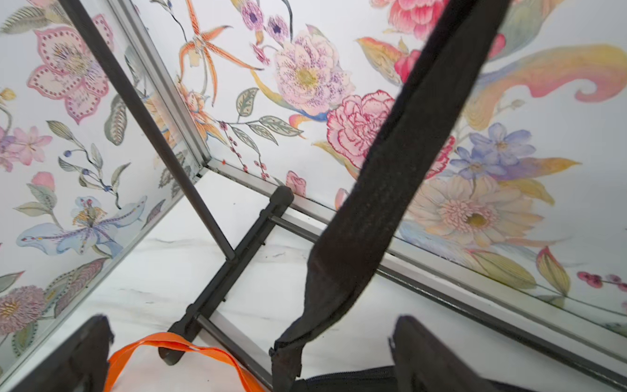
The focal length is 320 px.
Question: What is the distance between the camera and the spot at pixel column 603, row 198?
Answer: 33.0 centimeters from the camera.

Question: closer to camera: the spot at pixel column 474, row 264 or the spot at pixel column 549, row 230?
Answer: The spot at pixel column 549, row 230 is closer.

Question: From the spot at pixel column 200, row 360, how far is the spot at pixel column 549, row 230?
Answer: Best guess: 43.1 centimeters.

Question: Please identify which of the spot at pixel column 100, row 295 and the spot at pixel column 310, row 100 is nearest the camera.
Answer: That would be the spot at pixel column 310, row 100.

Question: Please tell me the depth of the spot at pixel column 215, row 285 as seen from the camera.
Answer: I'd estimate 46.9 centimeters.

